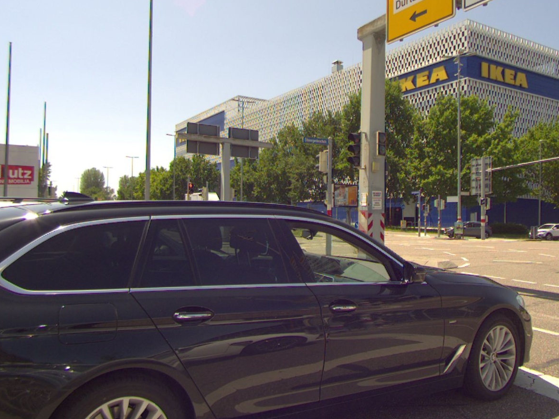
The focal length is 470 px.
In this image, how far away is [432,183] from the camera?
176ft

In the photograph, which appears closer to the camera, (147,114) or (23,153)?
(147,114)

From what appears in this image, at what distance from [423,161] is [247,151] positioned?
2964cm

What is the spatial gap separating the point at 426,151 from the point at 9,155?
42537mm

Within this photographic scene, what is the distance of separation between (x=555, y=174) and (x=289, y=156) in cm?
3604

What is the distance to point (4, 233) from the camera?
208cm

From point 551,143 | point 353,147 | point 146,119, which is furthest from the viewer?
point 551,143

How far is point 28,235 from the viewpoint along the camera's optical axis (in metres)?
2.12

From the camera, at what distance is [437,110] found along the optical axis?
2147 inches

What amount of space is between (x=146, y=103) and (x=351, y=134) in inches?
575

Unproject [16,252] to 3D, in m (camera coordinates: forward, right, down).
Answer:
(2.20, -1.26, 0.20)

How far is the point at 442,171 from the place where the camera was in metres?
50.5

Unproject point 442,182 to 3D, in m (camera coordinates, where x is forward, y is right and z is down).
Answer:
(51.74, 17.60, -2.83)

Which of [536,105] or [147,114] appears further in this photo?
[536,105]

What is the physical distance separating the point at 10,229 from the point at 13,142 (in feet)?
116

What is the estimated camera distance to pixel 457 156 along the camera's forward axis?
52.8 meters

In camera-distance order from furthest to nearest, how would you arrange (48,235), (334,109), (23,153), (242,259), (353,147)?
(334,109)
(23,153)
(353,147)
(242,259)
(48,235)

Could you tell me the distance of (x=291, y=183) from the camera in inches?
2864

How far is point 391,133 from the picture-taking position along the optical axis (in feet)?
219

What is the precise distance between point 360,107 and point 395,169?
45.5m

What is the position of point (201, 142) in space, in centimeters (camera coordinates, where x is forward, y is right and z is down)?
(2794, -468, -382)

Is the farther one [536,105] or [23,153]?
[536,105]

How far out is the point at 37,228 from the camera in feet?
7.20
